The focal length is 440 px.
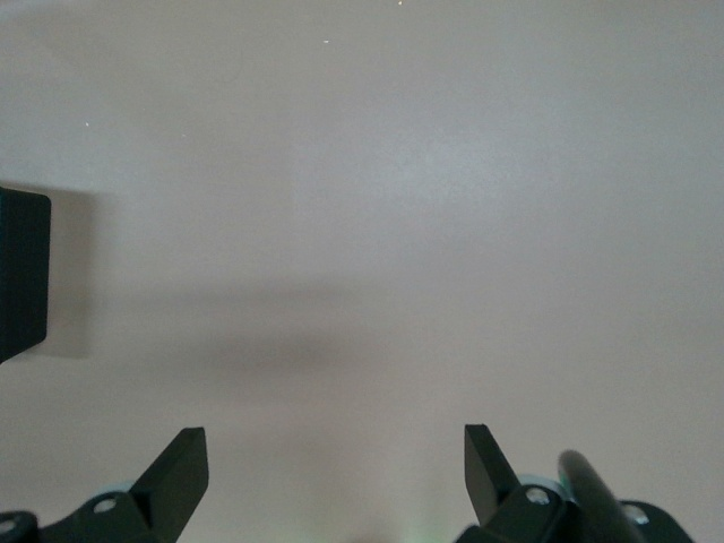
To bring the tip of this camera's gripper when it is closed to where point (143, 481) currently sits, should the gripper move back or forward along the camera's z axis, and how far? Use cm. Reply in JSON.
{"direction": "back", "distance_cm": 4.4}

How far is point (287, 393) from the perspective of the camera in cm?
67.5

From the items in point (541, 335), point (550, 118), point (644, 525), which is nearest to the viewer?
point (644, 525)

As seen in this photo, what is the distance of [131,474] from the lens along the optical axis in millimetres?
697

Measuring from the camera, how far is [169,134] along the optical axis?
62.6cm

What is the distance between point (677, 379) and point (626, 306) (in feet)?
0.469

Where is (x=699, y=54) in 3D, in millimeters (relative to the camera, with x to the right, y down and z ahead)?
(461, -301, 598)

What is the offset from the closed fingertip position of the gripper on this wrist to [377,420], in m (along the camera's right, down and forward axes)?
(0.030, 0.168, 0.514)

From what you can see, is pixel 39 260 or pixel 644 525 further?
pixel 39 260

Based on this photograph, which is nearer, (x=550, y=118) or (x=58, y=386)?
(x=550, y=118)

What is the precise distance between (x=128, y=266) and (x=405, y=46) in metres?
0.514

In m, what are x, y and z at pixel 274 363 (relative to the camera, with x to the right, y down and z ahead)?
(-0.138, 0.138, 0.669)

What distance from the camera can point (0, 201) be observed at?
0.536 meters

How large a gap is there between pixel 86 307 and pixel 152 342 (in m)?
0.112

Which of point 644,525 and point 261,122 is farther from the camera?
point 261,122

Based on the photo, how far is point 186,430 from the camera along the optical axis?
7.18 inches

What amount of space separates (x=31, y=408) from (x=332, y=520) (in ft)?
1.673

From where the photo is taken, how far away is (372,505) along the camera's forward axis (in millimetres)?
697

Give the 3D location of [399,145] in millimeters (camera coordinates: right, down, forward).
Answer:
(50, -182, 622)

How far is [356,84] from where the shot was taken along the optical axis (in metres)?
0.612

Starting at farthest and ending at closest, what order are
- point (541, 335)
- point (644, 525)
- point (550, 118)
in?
1. point (541, 335)
2. point (550, 118)
3. point (644, 525)

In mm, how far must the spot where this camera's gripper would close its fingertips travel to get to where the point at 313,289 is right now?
494

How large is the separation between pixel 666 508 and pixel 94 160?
102.7 centimetres

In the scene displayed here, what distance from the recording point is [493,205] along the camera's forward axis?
63.1cm

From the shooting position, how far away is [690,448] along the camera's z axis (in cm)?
67.4

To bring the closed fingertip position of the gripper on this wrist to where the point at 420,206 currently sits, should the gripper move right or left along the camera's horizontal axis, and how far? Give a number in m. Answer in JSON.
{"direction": "right", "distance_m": 0.091}

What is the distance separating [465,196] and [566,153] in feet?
0.506
